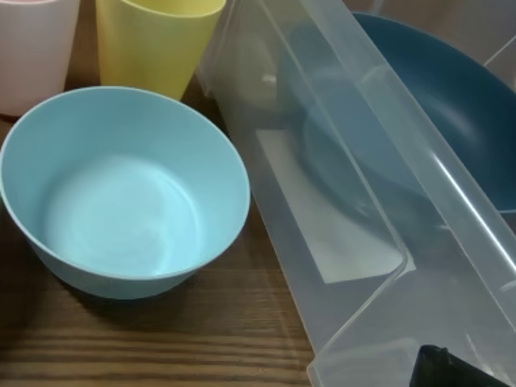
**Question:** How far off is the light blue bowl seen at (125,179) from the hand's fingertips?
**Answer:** about 18.4 cm

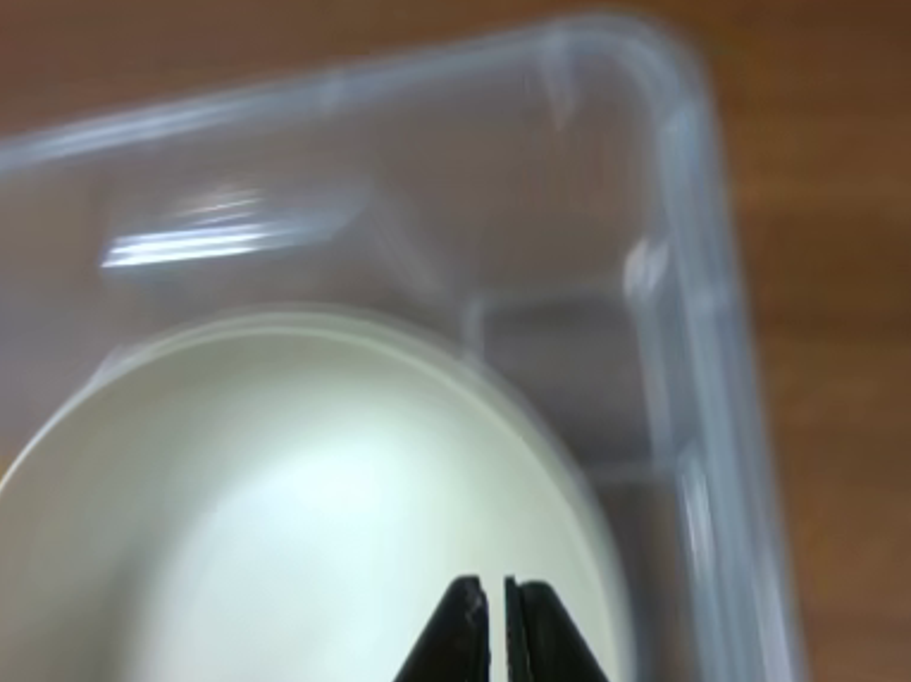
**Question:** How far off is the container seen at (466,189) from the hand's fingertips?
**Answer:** about 25.4 cm

